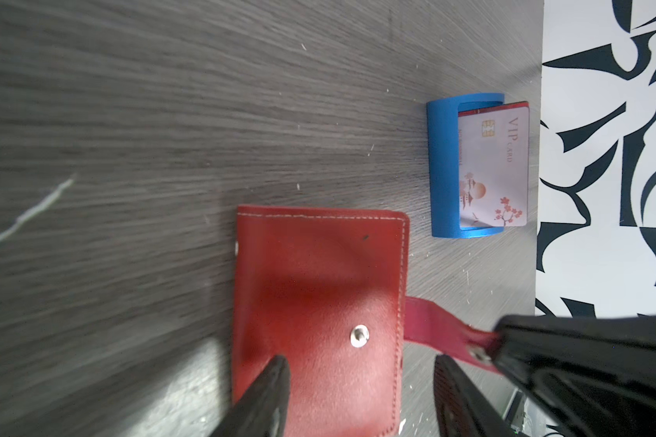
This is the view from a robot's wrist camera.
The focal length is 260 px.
the pale credit card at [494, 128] position wrt fingertips: Right by 10.9 centimetres, up by 6.0 centimetres and forward by 15.0 centimetres
the small blue stand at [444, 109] vertical offset from gripper line, end-effector frame: Up by 7.3 centimetres
the small blue stand lateral displacement from the gripper axis: Right by 7.1 centimetres
end effector approach offset of the small blue stand: 15.6 centimetres
